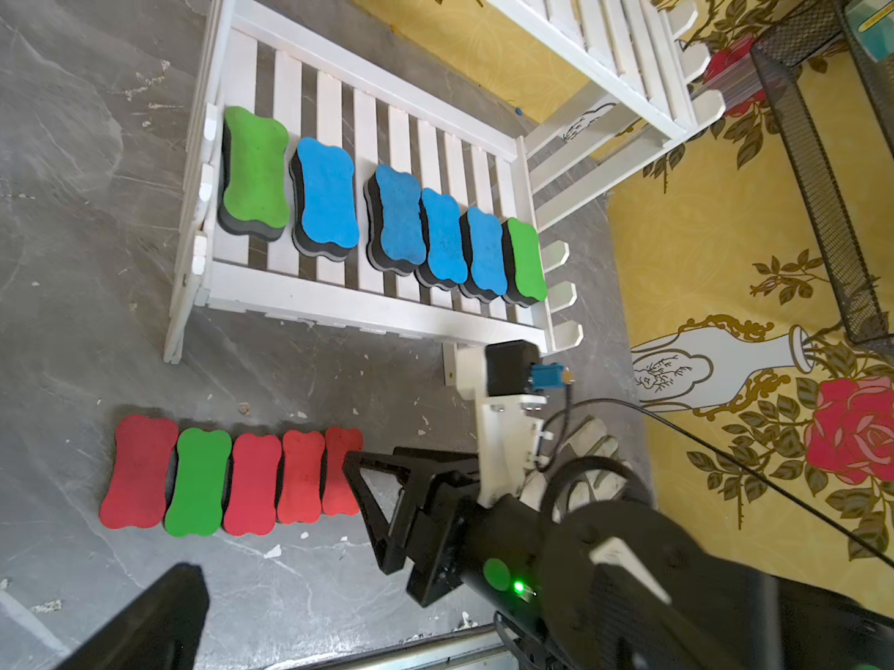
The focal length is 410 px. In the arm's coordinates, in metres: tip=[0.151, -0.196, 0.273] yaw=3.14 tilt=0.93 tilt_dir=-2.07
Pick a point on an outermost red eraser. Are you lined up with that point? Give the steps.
Outermost red eraser: pixel (133, 502)
Spot straight below the gripper: (208, 526)
Error right in the image ≈ -0.049 m
Error up in the image ≈ 0.016 m
Image right, in the arm's axes = (cos(yaw), sin(yaw)) = (cos(3.14), sin(3.14)) = (-1.000, 0.002)
Image up, in the arm's axes = (-sin(yaw), cos(yaw)) = (-0.002, -1.000)
Move = error right · image right + error up · image up = -0.049 · (-1.000, 0.002) + 0.016 · (-0.002, -1.000) = (0.049, -0.016) m
Target = tip + move = (0.151, -0.196) + (0.049, -0.016) = (0.200, -0.212) m
Length of the move = √(0.049² + (-0.016)²) = 0.052 m
Lined up (within 0.02 m)? 0.052 ≥ 0.02, so no
